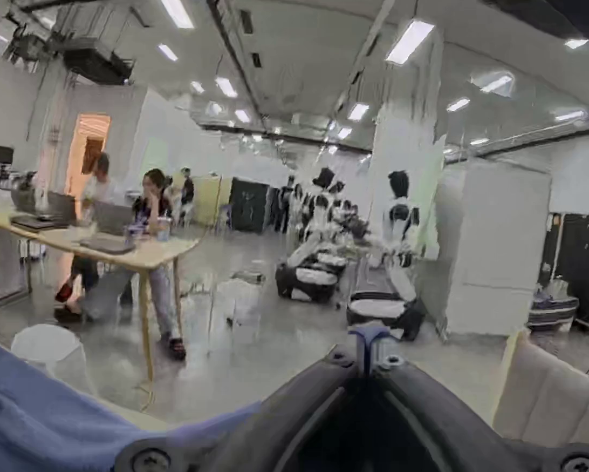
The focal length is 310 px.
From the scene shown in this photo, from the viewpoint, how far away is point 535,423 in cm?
56.5

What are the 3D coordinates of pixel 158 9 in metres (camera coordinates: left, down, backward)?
(3.703, -5.184, -5.784)

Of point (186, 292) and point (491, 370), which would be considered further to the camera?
point (186, 292)

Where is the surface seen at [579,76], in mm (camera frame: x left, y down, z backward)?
(-6180, -3556, -4094)

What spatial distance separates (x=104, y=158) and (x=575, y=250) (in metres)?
5.224

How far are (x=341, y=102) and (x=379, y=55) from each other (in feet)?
7.322

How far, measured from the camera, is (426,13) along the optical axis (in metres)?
4.365

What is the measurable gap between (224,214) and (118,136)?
10.475ft

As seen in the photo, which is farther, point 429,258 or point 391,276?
point 429,258

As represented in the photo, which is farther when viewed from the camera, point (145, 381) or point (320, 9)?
point (320, 9)

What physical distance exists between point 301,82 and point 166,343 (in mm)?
8317

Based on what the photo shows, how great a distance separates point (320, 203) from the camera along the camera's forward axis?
340.4 cm

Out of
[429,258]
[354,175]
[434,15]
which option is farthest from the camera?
[354,175]

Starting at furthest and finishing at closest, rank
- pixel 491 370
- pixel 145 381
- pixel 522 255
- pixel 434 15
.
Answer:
pixel 434 15
pixel 522 255
pixel 491 370
pixel 145 381

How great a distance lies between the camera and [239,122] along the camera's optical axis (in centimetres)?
848.2

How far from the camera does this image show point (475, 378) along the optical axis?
1.893 metres

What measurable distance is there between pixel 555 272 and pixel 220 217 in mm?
7169

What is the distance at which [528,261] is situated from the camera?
2.403 m

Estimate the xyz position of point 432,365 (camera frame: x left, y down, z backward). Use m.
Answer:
(-1.043, 1.069, -2.161)

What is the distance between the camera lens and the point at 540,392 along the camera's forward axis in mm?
582

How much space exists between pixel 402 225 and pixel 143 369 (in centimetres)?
225.1

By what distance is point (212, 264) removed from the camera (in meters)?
4.598

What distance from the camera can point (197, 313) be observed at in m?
2.821
